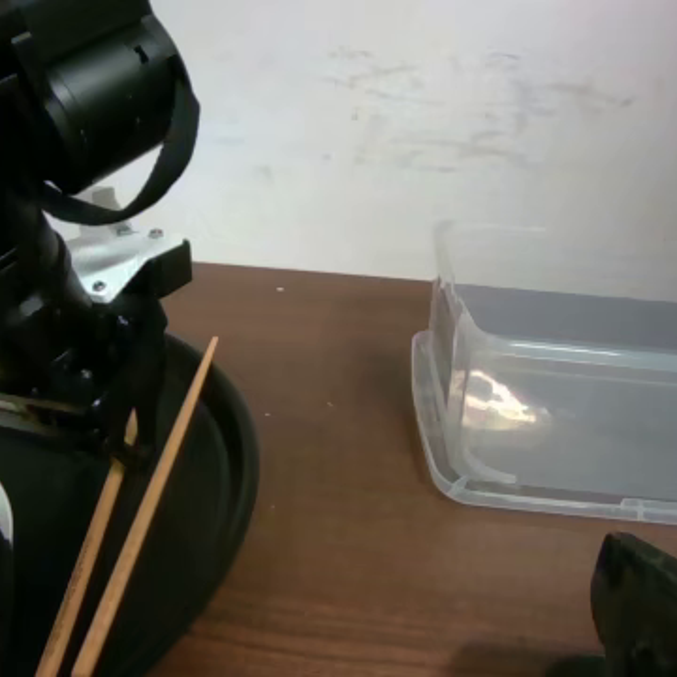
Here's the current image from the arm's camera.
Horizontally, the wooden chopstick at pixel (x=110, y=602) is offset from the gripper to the left.
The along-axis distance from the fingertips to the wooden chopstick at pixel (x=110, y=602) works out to 12.3 cm.
